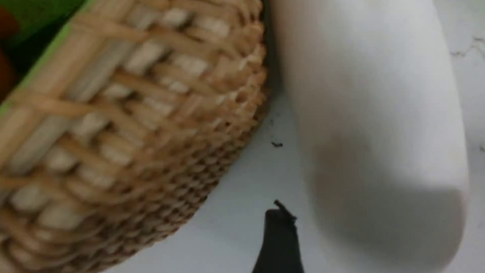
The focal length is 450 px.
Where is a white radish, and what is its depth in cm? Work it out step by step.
Position in the image: (368, 118)
Opposite edges: (299, 134), (460, 102)
Size in the image = sqrt((460 - 299)**2 + (134 - 102)**2) = 164 px
Physical size ~ 4.6 cm
Depth = focal length * physical size / size in the image = 450 * 4.6 / 164 = 12.6 cm
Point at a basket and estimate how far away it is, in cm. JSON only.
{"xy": [126, 118], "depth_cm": 7.2}
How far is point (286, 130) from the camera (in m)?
0.180
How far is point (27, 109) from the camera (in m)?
0.063
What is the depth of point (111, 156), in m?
0.073
